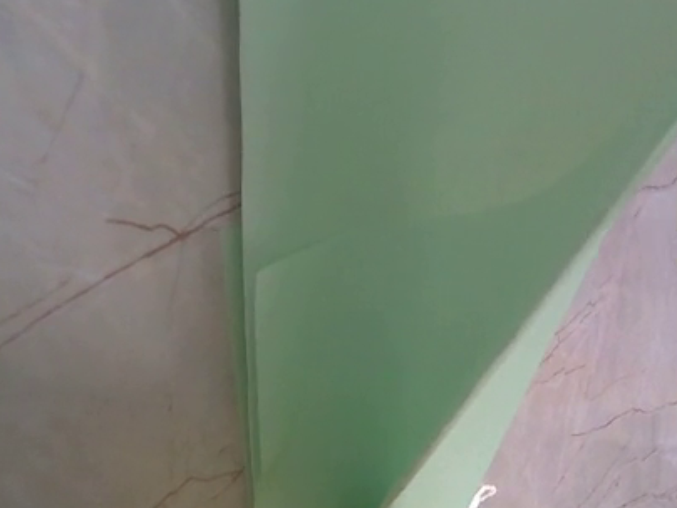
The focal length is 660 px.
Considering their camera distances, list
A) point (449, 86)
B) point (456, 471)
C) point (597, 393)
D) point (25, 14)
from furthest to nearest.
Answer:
1. point (597, 393)
2. point (456, 471)
3. point (449, 86)
4. point (25, 14)

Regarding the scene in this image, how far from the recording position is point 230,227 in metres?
0.07

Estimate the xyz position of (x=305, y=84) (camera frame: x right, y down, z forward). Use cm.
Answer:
(-0.4, -1.9, 7.6)

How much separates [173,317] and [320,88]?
30mm

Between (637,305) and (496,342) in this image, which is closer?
(496,342)

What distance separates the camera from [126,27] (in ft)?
0.22

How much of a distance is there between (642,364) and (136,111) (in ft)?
0.42

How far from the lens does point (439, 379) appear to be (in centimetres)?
8.9

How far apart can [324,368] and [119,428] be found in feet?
0.08

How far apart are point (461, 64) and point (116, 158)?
4.1 cm

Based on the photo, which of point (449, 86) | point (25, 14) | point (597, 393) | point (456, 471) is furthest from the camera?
point (597, 393)

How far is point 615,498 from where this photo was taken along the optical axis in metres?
0.15

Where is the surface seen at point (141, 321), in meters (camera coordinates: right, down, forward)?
(-0.020, 0.007, 0.069)

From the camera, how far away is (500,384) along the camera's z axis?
0.11m

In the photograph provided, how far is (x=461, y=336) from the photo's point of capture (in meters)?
0.09

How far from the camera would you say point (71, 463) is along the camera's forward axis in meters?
0.07

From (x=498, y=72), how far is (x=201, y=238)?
0.04m

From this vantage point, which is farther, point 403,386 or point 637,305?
point 637,305

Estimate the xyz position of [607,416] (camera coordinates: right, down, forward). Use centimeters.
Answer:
(5.9, 3.6, 13.9)

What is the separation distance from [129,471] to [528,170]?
6.0 cm

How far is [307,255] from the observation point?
3.09 inches

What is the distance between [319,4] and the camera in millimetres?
75

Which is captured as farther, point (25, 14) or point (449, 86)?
point (449, 86)
